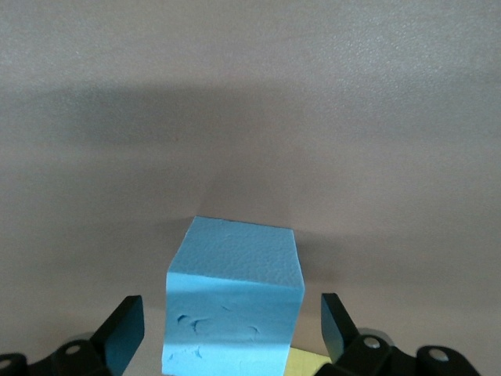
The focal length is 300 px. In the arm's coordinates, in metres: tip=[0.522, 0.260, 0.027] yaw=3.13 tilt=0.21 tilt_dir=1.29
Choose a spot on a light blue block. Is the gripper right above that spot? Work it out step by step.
Light blue block: pixel (236, 285)
Where the gripper would land: (232, 299)
Offset right in the picture ≈ 0.005 m
Offset up in the picture ≈ 0.028 m
Picture right, in the arm's axes = (cos(yaw), sin(yaw)) = (cos(3.13), sin(3.13)) = (-1.000, 0.012)
Picture up, in the arm's axes = (-sin(yaw), cos(yaw)) = (-0.012, -1.000)
Move = offset right × picture right + offset up × picture up = 0.005 × (-1.000, 0.012) + 0.028 × (-0.012, -1.000) = (-0.005, -0.028) m
Goal = tip + move = (0.522, 0.260) + (-0.005, -0.028) = (0.517, 0.232) m
Length of the move = √((-0.005)² + (-0.028)²) = 0.028 m
Lined up (within 0.02 m)? 0.028 ≥ 0.02, so no
